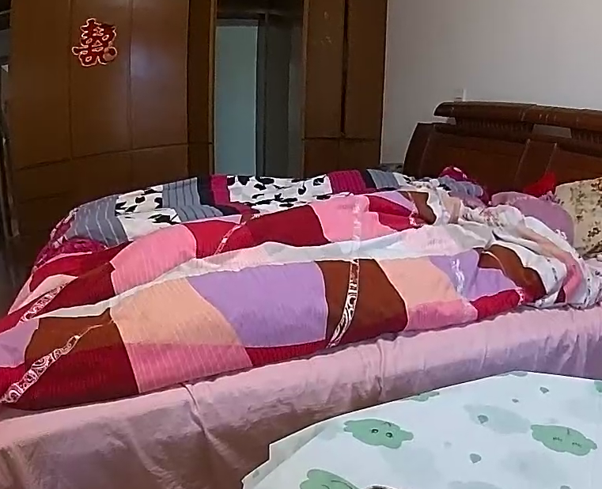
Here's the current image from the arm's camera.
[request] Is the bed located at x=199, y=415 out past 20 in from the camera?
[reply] yes
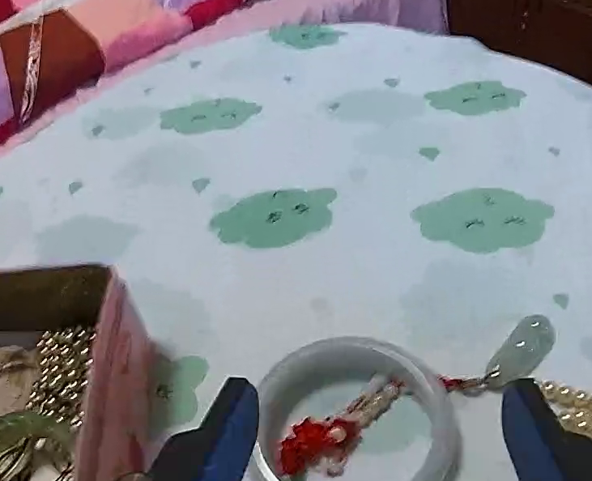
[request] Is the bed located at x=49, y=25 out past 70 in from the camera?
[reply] no
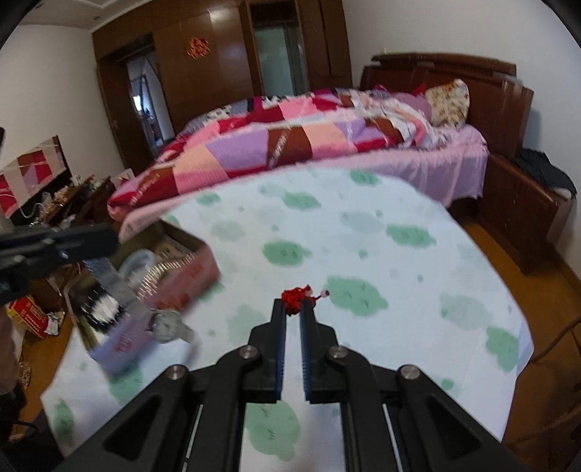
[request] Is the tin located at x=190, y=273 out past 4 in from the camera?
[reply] yes
